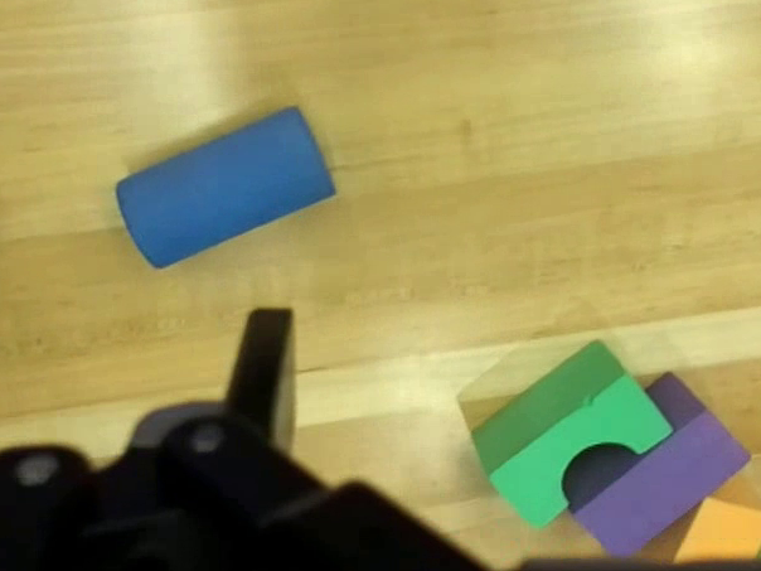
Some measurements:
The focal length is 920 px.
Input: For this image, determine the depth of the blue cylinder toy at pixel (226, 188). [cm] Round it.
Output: The camera is 34 centimeters from the blue cylinder toy at pixel (226, 188).
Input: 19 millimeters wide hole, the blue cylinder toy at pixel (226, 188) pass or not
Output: no
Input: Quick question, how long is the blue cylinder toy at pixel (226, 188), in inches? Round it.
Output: 3 inches end to end.
